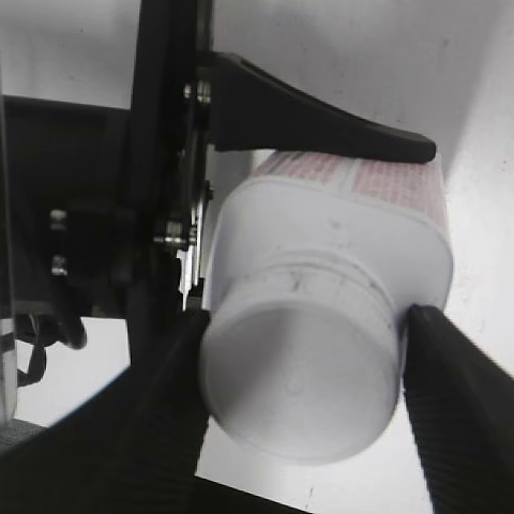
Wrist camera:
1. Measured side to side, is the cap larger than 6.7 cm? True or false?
false
